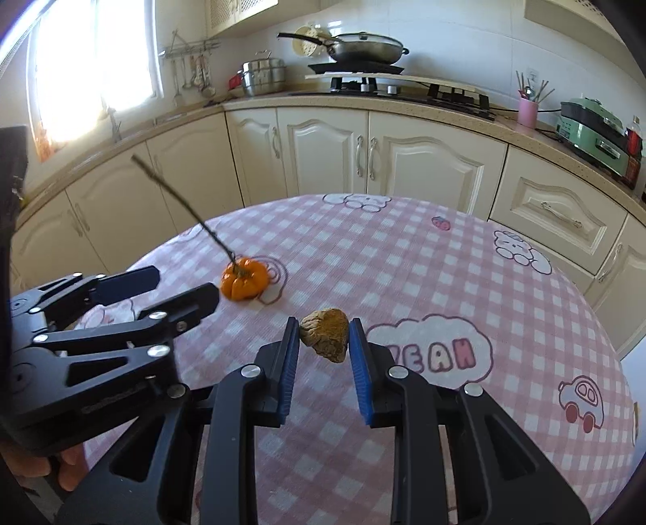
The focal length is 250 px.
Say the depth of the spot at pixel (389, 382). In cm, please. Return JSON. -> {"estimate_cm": 7.4}
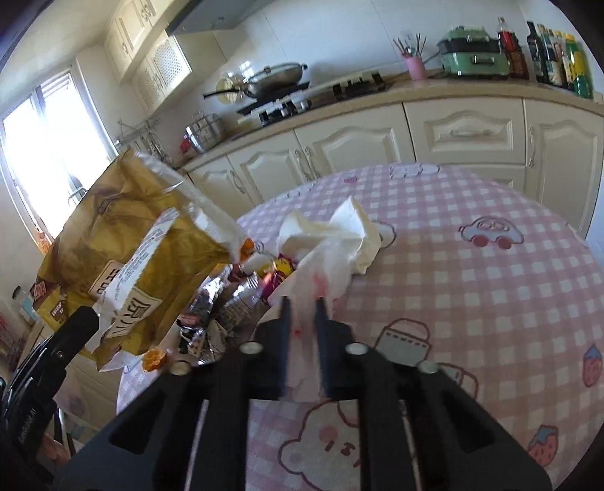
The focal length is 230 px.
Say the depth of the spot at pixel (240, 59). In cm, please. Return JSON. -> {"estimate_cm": 113.8}
